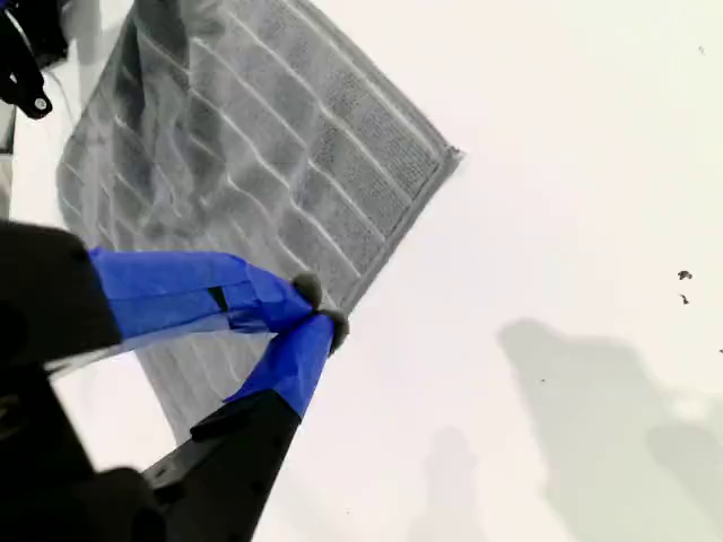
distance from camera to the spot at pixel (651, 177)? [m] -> Approx. 0.180m.
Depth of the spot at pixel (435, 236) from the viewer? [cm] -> Approx. 23.6cm.
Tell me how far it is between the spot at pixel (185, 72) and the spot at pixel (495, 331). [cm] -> Approx. 23.9cm.
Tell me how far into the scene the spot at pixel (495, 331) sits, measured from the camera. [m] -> Approx. 0.224m.
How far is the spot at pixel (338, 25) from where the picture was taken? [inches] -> Approx. 10.0in.
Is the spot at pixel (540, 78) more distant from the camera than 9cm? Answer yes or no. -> Yes.
